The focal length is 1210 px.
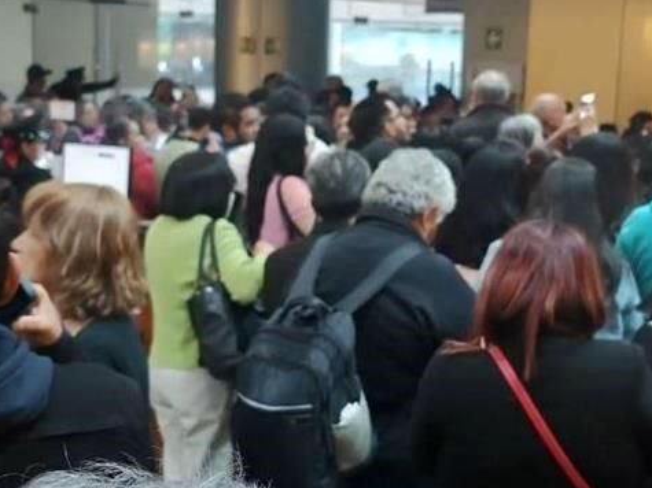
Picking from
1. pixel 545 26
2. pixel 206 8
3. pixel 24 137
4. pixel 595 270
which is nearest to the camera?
pixel 595 270

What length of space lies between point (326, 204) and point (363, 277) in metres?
0.67

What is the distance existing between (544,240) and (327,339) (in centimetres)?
66

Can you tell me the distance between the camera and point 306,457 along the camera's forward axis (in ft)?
9.97

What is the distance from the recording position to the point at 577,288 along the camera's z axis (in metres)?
2.69

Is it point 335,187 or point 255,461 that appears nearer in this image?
point 255,461

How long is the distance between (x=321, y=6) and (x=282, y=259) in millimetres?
10391

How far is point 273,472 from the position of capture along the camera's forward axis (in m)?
3.05

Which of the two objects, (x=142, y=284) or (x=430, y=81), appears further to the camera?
(x=430, y=81)

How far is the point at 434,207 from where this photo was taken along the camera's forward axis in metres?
3.54

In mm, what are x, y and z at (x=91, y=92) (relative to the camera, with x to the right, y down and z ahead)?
(-2807, -1814, 14691)

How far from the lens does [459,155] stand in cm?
579

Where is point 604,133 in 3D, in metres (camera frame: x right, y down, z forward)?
(1.20, -0.48, 5.16)

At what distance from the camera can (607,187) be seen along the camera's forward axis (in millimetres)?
4912

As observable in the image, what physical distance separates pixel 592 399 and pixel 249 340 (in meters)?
1.96

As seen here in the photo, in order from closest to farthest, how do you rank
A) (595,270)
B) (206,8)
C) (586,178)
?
(595,270)
(586,178)
(206,8)

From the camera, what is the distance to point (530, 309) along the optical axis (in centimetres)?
268

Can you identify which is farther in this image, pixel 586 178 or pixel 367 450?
pixel 586 178

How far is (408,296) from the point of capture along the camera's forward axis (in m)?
3.34

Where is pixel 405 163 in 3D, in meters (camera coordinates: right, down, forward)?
(0.23, -0.23, 3.53)

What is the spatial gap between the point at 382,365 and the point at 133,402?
1.54m

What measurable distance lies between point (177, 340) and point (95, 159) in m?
2.08

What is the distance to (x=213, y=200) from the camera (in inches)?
174
